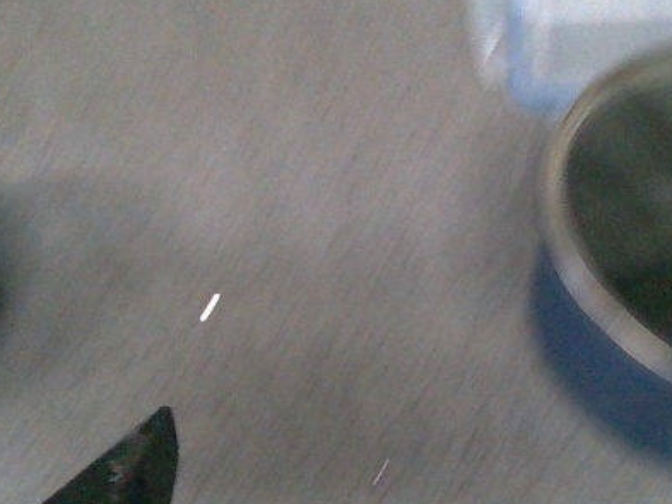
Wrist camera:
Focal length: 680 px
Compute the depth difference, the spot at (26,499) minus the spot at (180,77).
I'd say -20.7 cm.
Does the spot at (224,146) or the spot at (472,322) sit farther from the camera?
The spot at (224,146).
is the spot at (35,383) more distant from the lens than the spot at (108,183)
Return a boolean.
false
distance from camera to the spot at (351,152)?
Depth: 46.0 cm.
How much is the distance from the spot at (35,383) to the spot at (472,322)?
Close to 23.5 cm.
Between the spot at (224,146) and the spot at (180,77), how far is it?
Looks like 8.4 cm.
